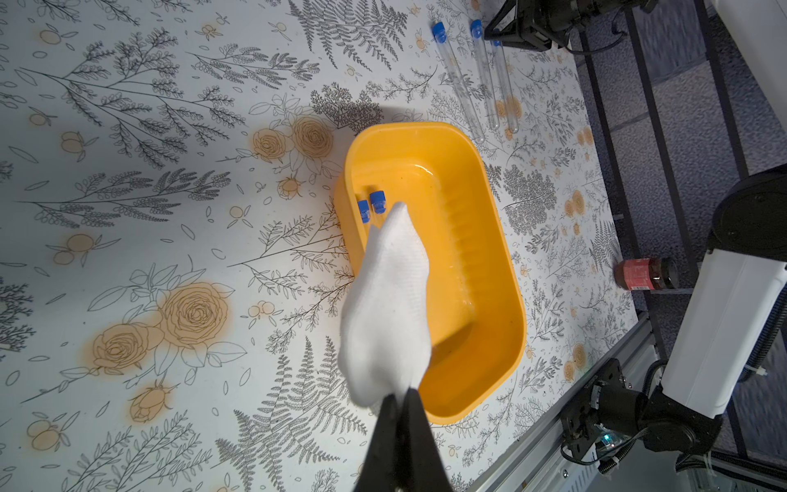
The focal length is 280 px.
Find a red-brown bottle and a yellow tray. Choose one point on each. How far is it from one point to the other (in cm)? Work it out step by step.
Red-brown bottle: pixel (646, 274), depth ~ 52.4 cm
Yellow tray: pixel (419, 161), depth ~ 32.5 cm
Difference across the image ~ 46.8 cm
Depth difference = 52.4 - 32.5 = 19.9 cm
Straight-line distance = sqrt(difference across the image**2 + depth difference**2) = sqrt(46.8**2 + 19.9**2) = 50.9 cm
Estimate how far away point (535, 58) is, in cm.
52.8
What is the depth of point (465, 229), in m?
0.329
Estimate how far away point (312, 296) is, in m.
0.248
